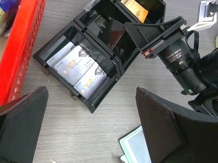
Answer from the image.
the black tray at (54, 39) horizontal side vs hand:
left
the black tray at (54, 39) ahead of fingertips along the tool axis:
17 centimeters
